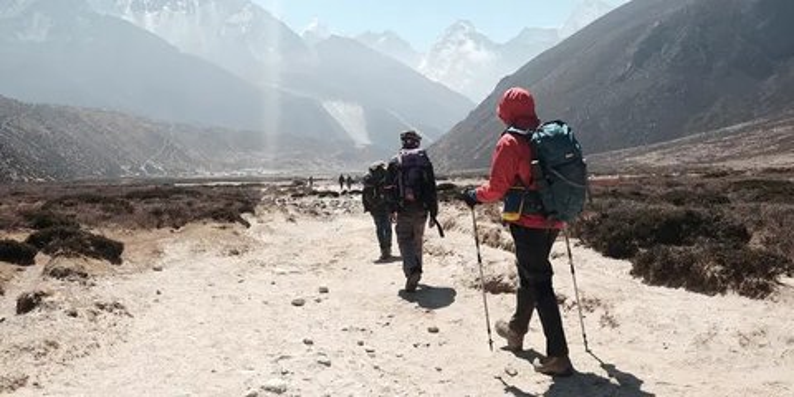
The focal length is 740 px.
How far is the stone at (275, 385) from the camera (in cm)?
777.7
